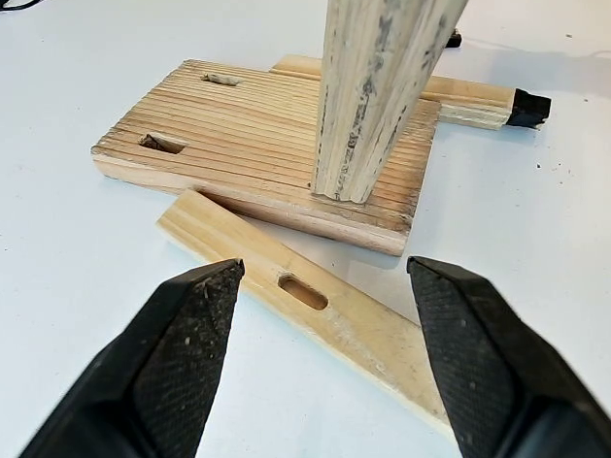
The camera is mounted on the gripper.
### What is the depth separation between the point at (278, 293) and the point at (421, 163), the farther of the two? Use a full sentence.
Along the optical axis, the point at (421, 163) is offset behind the point at (278, 293) by 4.1 centimeters.

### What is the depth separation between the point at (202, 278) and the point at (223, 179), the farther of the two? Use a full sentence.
Along the optical axis, the point at (223, 179) is offset behind the point at (202, 278) by 12.0 centimeters.

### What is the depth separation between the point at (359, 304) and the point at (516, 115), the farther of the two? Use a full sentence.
Along the optical axis, the point at (516, 115) is offset behind the point at (359, 304) by 8.2 centimeters.

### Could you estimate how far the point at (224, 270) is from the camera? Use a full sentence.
In camera coordinates, the point at (224, 270) has a depth of 8.8 centimeters.

